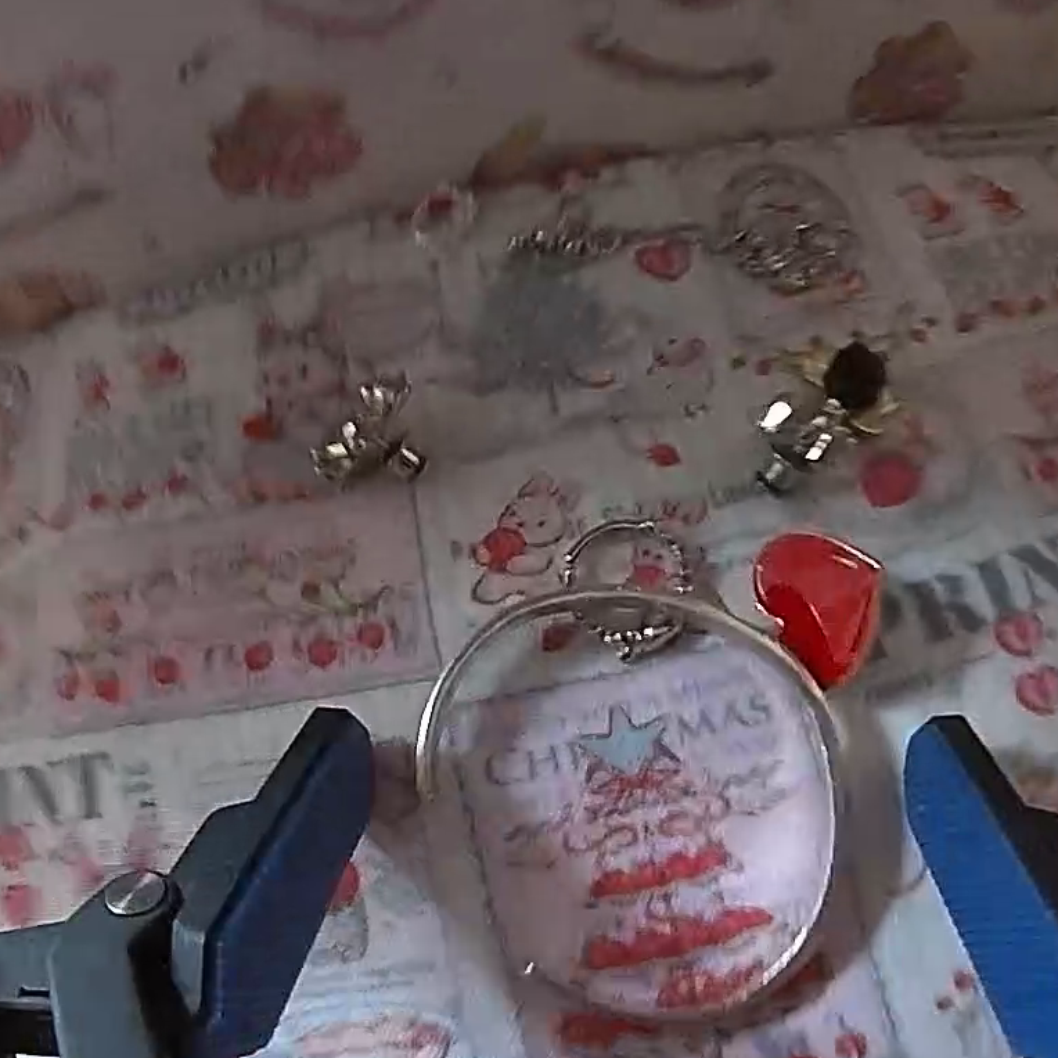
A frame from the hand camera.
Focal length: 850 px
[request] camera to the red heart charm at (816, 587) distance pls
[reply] About 12.4 centimeters
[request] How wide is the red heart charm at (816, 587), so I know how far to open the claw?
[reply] About 2.3 centimeters
